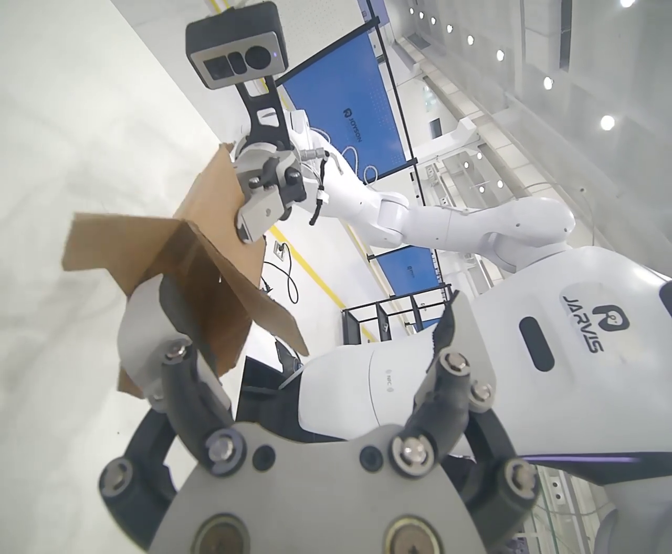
Can you tell if the spot at (433, 385) is closer to the camera than the spot at (296, 360)?
Yes.
The spot at (487, 151) vs the spot at (130, 143), which is nearer the lens?
The spot at (130, 143).
Measure the spot at (296, 360) to the spot at (433, 385), straight line. Use meters.
1.011 metres.
What is the direct line distance between the spot at (487, 151) and the spot at (504, 71)? Use meters.
1.296 metres.
Now determine: the spot at (209, 212) or the spot at (472, 60), which is farther from the camera?
The spot at (472, 60).
